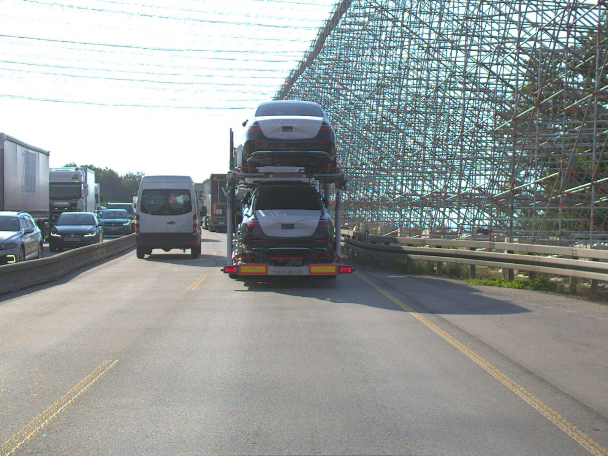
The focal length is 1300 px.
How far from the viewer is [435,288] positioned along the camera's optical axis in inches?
1023

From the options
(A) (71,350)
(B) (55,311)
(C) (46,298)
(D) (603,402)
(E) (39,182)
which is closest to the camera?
(D) (603,402)

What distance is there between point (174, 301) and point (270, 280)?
6.97m

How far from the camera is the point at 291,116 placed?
25.3m

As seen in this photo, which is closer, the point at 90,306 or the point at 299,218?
the point at 90,306

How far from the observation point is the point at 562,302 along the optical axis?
72.5 feet

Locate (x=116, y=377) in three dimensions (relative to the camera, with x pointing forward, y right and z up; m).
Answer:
(11.94, -1.71, -1.36)

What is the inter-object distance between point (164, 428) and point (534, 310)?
39.3ft

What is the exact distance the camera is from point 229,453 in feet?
27.0

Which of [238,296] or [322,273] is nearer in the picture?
[238,296]

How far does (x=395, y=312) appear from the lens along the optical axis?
19545mm

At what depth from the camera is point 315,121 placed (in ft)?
82.6

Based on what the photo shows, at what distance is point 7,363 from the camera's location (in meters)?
12.8

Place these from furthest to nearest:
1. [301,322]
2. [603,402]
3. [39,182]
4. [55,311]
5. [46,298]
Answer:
[39,182], [46,298], [55,311], [301,322], [603,402]

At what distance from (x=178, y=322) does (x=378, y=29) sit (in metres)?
59.3

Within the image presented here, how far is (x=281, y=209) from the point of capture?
83.9 feet

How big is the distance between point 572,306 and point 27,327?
352 inches

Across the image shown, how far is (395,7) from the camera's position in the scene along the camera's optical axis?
67.6 meters

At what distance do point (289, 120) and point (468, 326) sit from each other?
28.8 feet

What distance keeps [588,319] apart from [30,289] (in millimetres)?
11052

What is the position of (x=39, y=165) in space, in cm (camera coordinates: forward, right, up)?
(4878, -989, 232)

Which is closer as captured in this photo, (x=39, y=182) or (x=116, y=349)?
(x=116, y=349)

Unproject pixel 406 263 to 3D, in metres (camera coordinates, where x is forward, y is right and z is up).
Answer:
(35.80, 2.82, -0.97)
